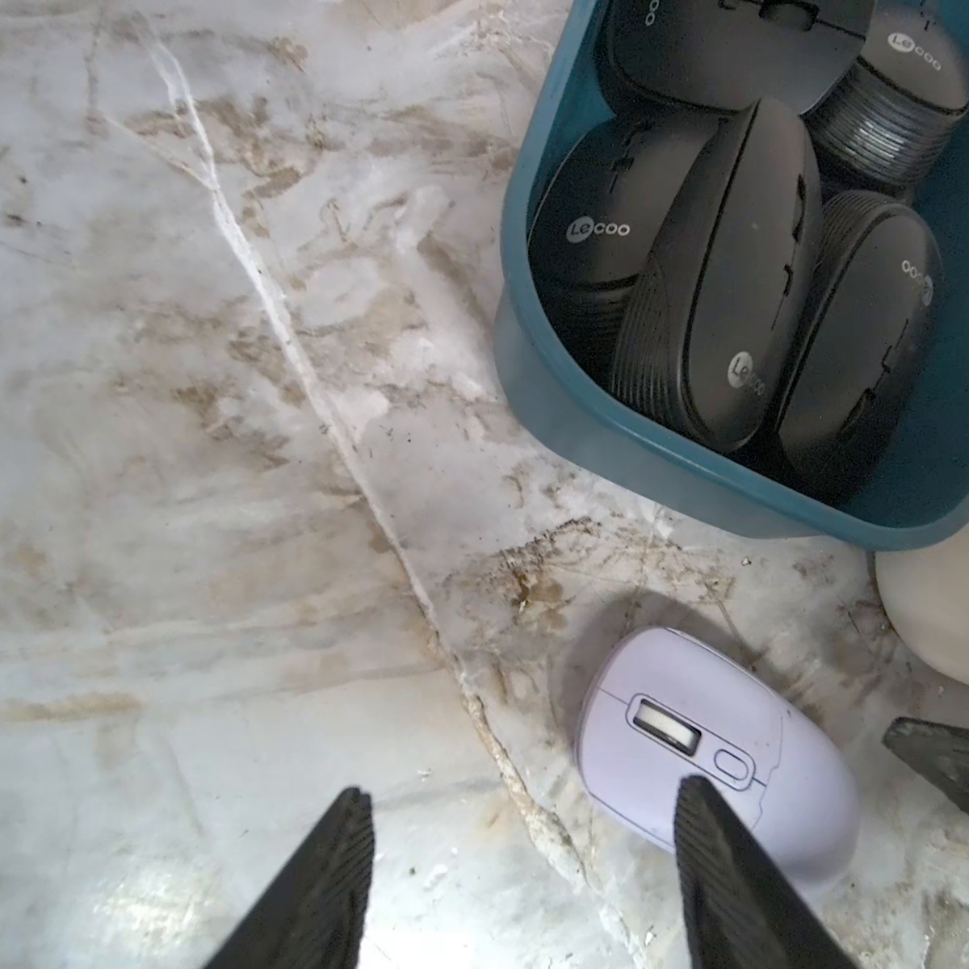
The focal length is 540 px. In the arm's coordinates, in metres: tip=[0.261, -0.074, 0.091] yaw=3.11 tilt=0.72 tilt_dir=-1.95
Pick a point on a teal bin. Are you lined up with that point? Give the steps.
Teal bin: at (924, 492)
Where the gripper would land if lowered straight down: (440, 727)
Offset right in the picture ≈ 0.145 m
Offset up in the picture ≈ 0.068 m
Picture right, in the arm's axes = (cos(yaw), sin(yaw)) = (cos(3.11), sin(3.11)) = (-1.000, 0.032)
Picture up, in the arm's axes = (-sin(yaw), cos(yaw)) = (-0.032, -1.000)
Move = offset right × picture right + offset up × picture up = 0.145 × (-1.000, 0.032) + 0.068 × (-0.032, -1.000) = (-0.147, -0.063) m
New position = tip + move = (0.261, -0.074) + (-0.147, -0.063) = (0.114, -0.137) m
Length of the move = √((-0.147)² + (-0.063)²) = 0.160 m
Lined up (within 0.02 m)? 0.160 ≥ 0.02, so no
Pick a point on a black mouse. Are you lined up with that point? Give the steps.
Black mouse: at (720, 291)
Where the gripper would land if lowered straight down: (440, 727)
Offset right in the picture ≈ 0.057 m
Offset up in the picture ≈ 0.108 m
Picture right, in the arm's axes = (cos(yaw), sin(yaw)) = (cos(3.11), sin(3.11)) = (-1.000, 0.032)
Picture up, in the arm's axes = (-sin(yaw), cos(yaw)) = (-0.032, -1.000)
Move = offset right × picture right + offset up × picture up = 0.057 × (-1.000, 0.032) + 0.108 × (-0.032, -1.000) = (-0.060, -0.106) m
New position = tip + move = (0.261, -0.074) + (-0.060, -0.106) = (0.201, -0.180) m
Length of the move = √((-0.060)² + (-0.106)²) = 0.122 m
Lined up (within 0.02 m)? 0.122 ≥ 0.02, so no
